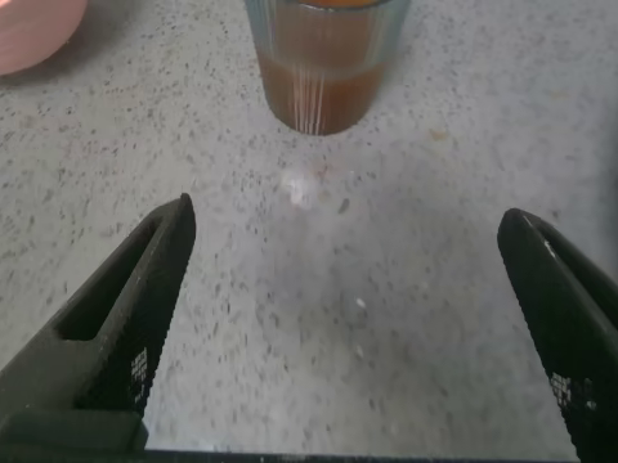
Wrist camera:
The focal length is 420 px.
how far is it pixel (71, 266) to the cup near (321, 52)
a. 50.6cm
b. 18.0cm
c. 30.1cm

b.

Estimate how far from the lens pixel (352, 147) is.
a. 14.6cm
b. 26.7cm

b.

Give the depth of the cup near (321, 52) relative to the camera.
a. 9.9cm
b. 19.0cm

b.

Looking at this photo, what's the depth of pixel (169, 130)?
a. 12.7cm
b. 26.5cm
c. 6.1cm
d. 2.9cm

b.

